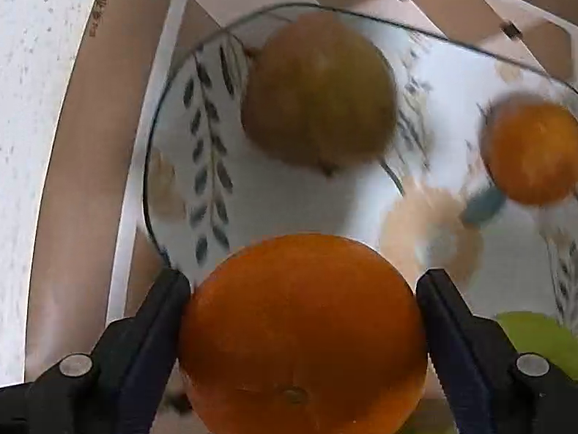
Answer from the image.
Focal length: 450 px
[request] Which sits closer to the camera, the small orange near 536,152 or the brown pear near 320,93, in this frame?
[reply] brown pear
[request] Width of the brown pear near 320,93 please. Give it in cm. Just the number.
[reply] 6.0
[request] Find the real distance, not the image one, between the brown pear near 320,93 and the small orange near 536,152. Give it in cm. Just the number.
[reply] 11.8
